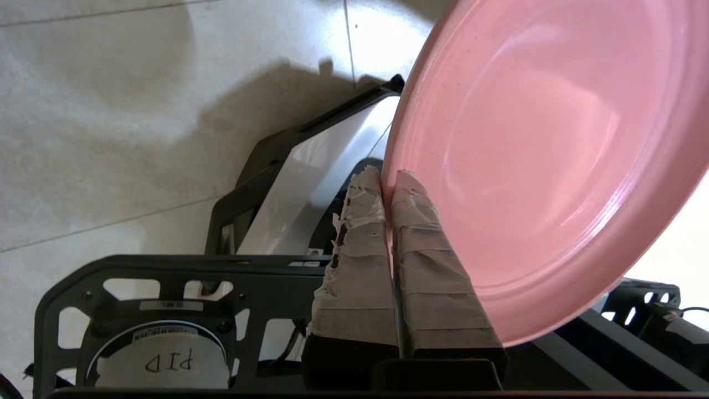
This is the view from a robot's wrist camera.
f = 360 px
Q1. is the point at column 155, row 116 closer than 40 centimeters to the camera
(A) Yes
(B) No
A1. (B)

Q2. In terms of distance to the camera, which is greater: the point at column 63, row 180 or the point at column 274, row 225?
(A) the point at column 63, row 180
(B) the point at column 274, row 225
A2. (A)

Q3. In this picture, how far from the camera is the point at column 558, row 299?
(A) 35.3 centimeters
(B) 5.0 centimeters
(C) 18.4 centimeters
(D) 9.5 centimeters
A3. (C)

